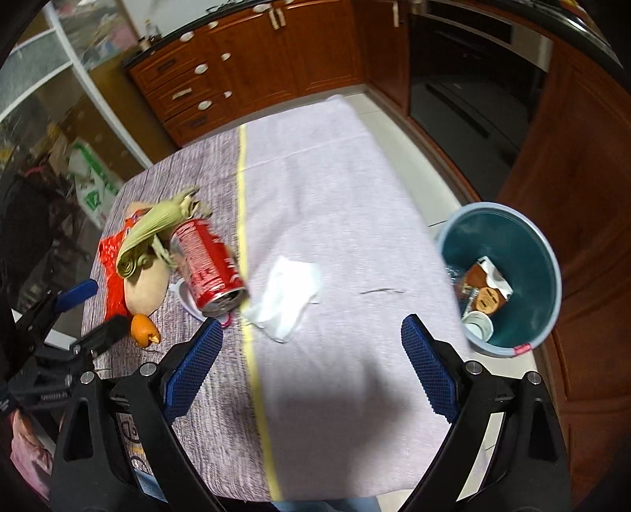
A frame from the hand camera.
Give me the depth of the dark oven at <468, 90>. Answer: 48.2 cm
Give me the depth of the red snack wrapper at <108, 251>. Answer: 31.4 cm
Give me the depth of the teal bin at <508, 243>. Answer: 32.9 cm
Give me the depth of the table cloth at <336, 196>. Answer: 29.2 cm
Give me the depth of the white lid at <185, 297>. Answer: 22.7 cm
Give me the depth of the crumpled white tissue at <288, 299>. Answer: 24.2 cm
